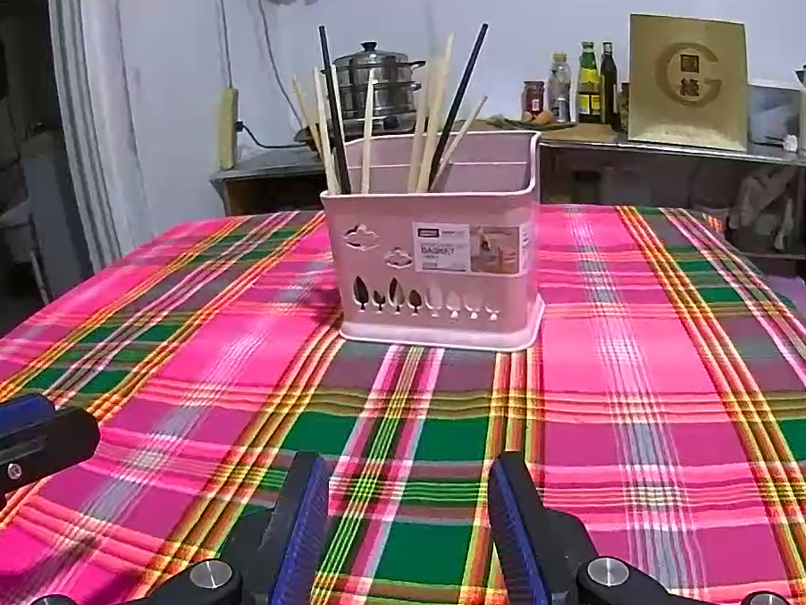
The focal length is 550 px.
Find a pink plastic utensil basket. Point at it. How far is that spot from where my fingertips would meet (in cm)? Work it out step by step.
Where the fingertips would meet: pixel (408, 482), depth ≈ 12.9 cm
Pink plastic utensil basket: pixel (444, 265), depth ≈ 36.7 cm
Forward = object depth − fingertip depth = 36.7 − 12.9 = 23.8 cm
Right of the fingertips ≈ 2.6 cm
Down from the fingertips ≈ -8.0 cm
Distance = √(forward² + right² + down²) = √(23.8² + 2.6² + (-8.0)²) = 25.2 cm
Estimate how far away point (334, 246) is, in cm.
39.0
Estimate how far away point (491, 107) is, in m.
1.640
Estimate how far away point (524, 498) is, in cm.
10.0
